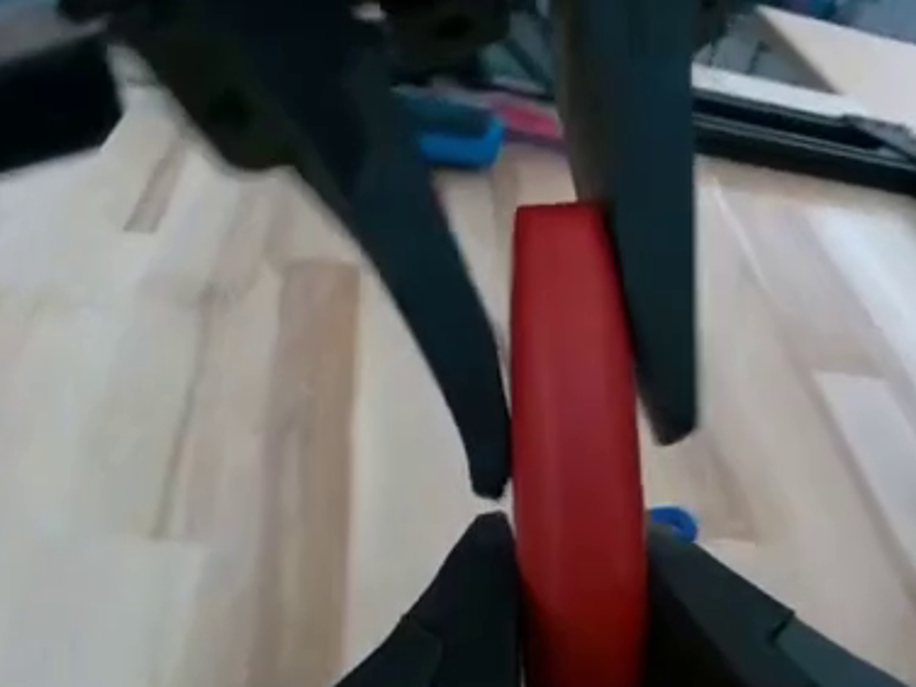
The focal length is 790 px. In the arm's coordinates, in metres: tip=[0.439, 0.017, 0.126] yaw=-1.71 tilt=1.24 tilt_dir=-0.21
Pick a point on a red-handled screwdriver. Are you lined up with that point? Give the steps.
Red-handled screwdriver: at (576, 617)
Going straight down, the gripper lands at: (586, 552)
Offset right in the image ≈ -0.007 m
Offset up in the image ≈ -0.023 m
Image right, in the arm's axes = (cos(yaw), sin(yaw)) = (cos(-1.71), sin(-1.71)) = (-0.139, -0.990)
Image up, in the arm's axes = (-sin(yaw), cos(yaw)) = (0.990, -0.139)
Move = offset right · image right + offset up · image up = -0.007 · (-0.139, -0.990) + (-0.023) · (0.990, -0.139) = (-0.022, 0.010) m
Goal = tip + move = (0.439, 0.017) + (-0.022, 0.010) = (0.417, 0.027) m
Distance to move = √((-0.022)² + 0.010²) = 0.024 m
Lined up (within 0.02 m)? 0.024 ≥ 0.02, so no
